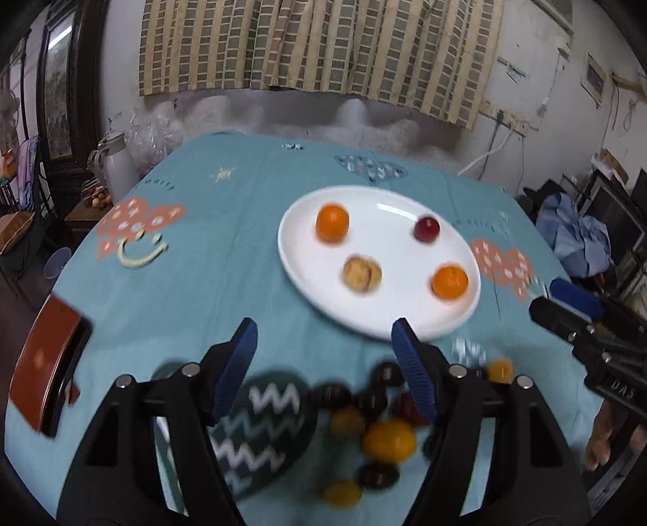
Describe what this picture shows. A black gripper with blue pads reaches over a table with a patterned cloth, where small fruits sit on a plate and more lie loose nearby, in a cluttered room with a curtain on the wall.
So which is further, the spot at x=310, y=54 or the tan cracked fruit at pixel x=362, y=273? The spot at x=310, y=54.
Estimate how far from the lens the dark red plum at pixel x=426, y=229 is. ~327 millimetres.
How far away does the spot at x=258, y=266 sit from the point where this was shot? ~271 millimetres.
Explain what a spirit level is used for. A spirit level is used to check whether a surface is perfectly horizontal or vertical.
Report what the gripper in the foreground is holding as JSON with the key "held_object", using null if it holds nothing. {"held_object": null}
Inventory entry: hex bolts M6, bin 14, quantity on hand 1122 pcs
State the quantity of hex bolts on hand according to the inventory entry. The entry lists 1122 pcs of hex bolts on hand.
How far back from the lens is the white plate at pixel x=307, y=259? ~287 millimetres.
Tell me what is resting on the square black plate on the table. The plate is white and oval, not square and black; it holds small fruits.
